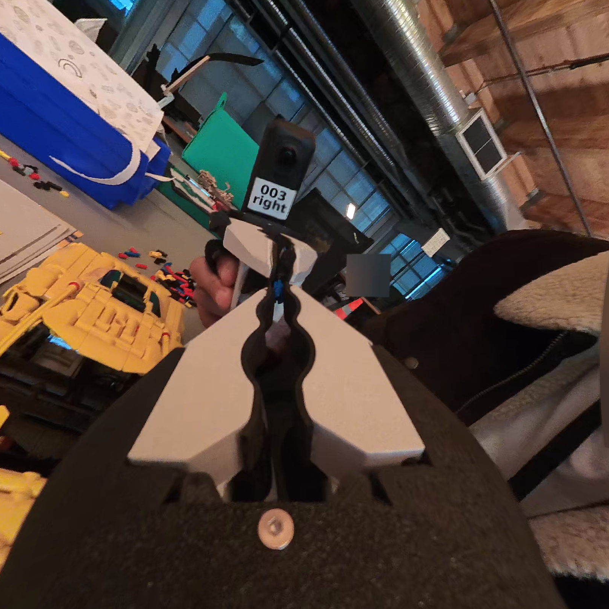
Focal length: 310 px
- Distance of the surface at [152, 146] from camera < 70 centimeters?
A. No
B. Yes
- B.
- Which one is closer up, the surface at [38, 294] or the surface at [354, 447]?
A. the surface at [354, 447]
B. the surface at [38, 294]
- A.
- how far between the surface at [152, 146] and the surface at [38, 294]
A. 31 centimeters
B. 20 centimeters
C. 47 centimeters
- C.
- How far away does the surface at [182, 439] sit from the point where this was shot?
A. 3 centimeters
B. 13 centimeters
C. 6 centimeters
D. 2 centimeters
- C.
